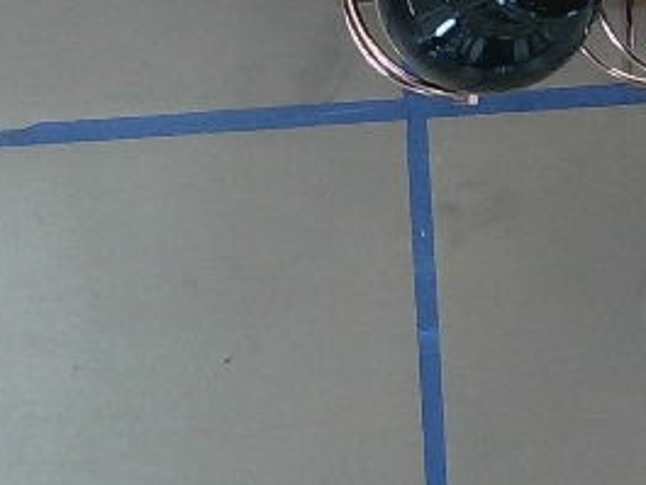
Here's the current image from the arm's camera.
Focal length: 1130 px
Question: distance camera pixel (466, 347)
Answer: Close to 52.1 centimeters.

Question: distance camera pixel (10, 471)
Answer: Close to 53.4 centimeters.

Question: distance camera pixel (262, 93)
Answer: Close to 50.7 centimeters.

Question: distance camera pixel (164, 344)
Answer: Close to 52.4 centimeters.

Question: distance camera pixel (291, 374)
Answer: Close to 52.5 centimeters.

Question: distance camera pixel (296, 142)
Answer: Close to 51.0 centimeters.

